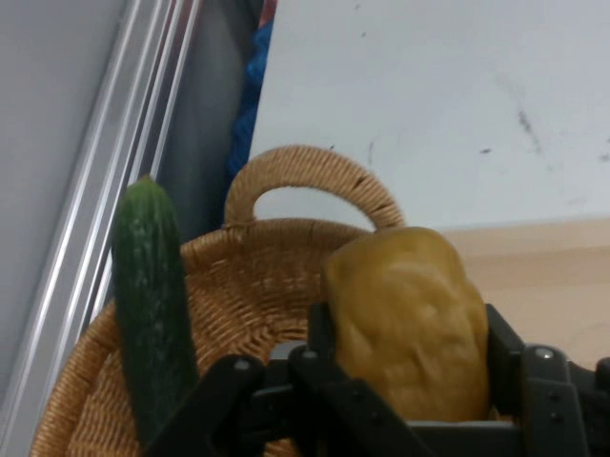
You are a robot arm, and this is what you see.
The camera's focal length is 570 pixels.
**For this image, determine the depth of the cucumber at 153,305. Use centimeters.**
28.1 centimeters.

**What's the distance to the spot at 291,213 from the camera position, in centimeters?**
The depth is 43.6 centimeters.

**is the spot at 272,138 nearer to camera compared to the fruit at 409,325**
No.

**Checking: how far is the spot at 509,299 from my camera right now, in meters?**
Estimated at 0.366 meters.

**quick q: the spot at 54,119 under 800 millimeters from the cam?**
Yes.

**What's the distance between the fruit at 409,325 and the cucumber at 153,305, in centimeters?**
My estimate is 16.5 centimeters.

